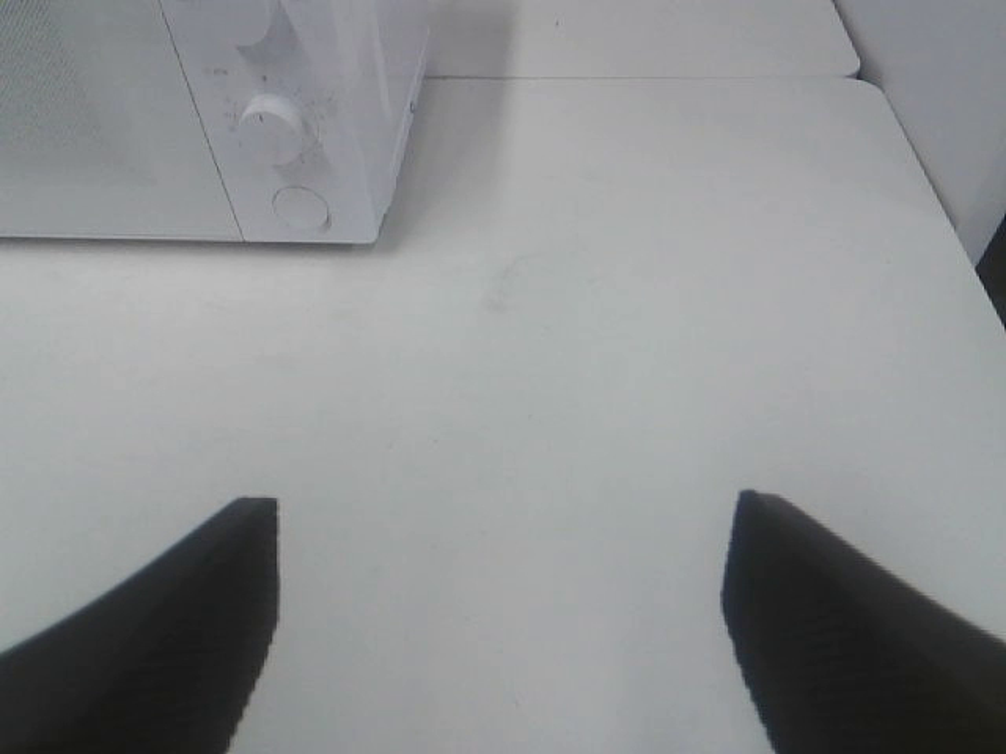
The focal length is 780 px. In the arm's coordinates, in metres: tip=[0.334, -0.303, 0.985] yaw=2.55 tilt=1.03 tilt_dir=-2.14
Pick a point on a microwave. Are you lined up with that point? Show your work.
Microwave: pixel (190, 118)
Spot straight below the gripper: below the picture
Gap right in the picture ≈ -0.182 m
Gap up in the picture ≈ 0.348 m
Picture right, in the arm's axes = (cos(yaw), sin(yaw)) = (cos(2.55), sin(2.55)) = (-0.830, 0.558)
Picture up, in the arm's axes = (-sin(yaw), cos(yaw)) = (-0.558, -0.830)
Move = gap right × picture right + gap up × picture up = -0.182 × (-0.830, 0.558) + 0.348 × (-0.558, -0.830) = (-0.043, -0.390) m
New position = tip + move = (0.334, -0.303) + (-0.043, -0.390) = (0.291, -0.693) m
Distance to move = √((-0.043)² + (-0.390)²) = 0.392 m
Lined up (within 0.02 m)? 0.392 ≥ 0.02, so no
